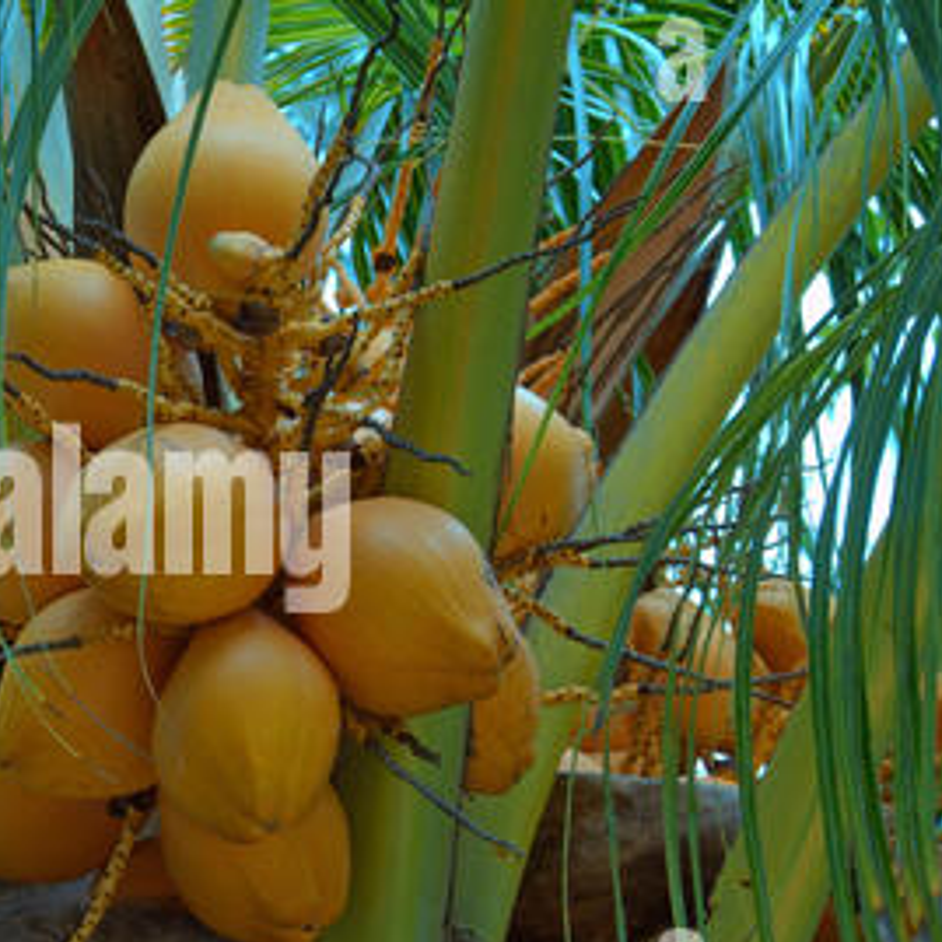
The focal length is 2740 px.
Between the ripe coconut @ (411, 611) and the coconut stalk @ (681, 449), the greater distance from the camera belongs to the coconut stalk.
Seen from the camera, the bunch of coconuts @ (218, 632) lies at a depth of 240 cm.
Relative to the camera, pixel (362, 915) sits at a depth of 253 cm.
In camera coordinates, pixel (12, 905) has a depth of 270 cm.
Relative to the camera, pixel (646, 835) sits at a depth of 276 cm.
The segment joining the ripe coconut @ (411, 611) and the coconut stalk @ (681, 449) has a length of 68 cm.
In the real scene, pixel (12, 905) and the bunch of coconuts @ (218, 632) are separated by 46 cm, point to point.
Looking through the camera, pixel (124, 660) is about 245 cm away.
